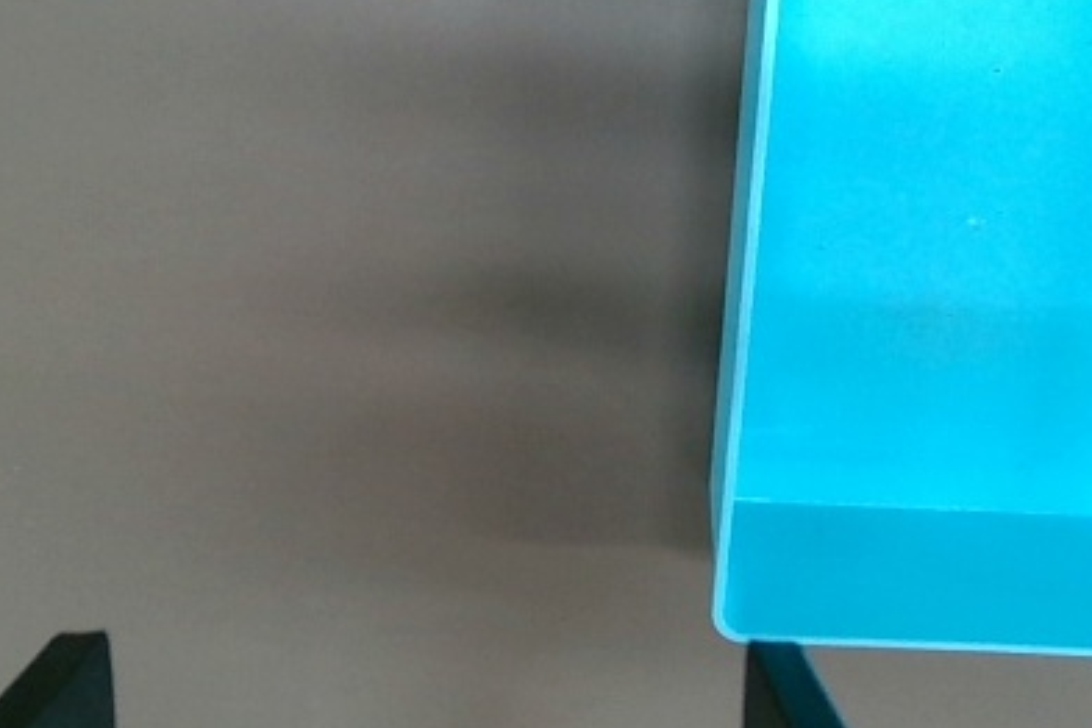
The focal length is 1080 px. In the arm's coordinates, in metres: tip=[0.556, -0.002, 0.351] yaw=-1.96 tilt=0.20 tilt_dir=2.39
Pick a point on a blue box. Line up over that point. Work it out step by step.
Blue box: at (1062, 287)
Going straight down, the gripper lands at: (532, 178)
Offset right in the picture: about 0.248 m
Offset up in the picture: about -0.049 m
Picture right, in the arm's axes = (cos(yaw), sin(yaw)) = (cos(-1.96), sin(-1.96)) = (-0.379, -0.925)
Picture up, in the arm's axes = (-sin(yaw), cos(yaw)) = (0.925, -0.379)
Move = offset right * picture right + offset up * picture up = 0.248 * (-0.379, -0.925) + (-0.049) * (0.925, -0.379) = (-0.139, -0.211) m
Target = tip + move = (0.556, -0.002) + (-0.139, -0.211) = (0.417, -0.213) m
Distance to move = sqrt((-0.139)^2 + (-0.211)^2) = 0.253 m
Lined up before the move (within 0.02 m)? 0.253 >= 0.02, so no
